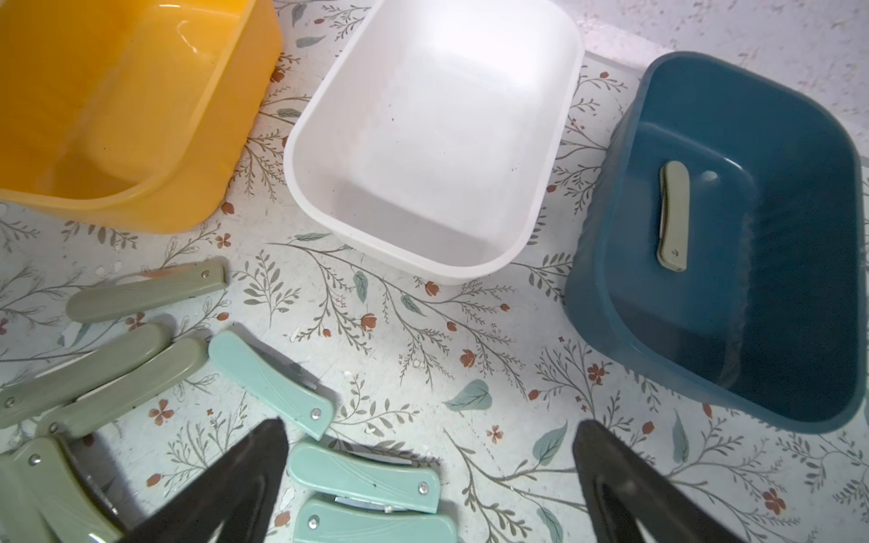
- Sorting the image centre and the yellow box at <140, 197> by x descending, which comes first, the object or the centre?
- The centre
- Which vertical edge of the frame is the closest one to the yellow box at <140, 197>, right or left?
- Left
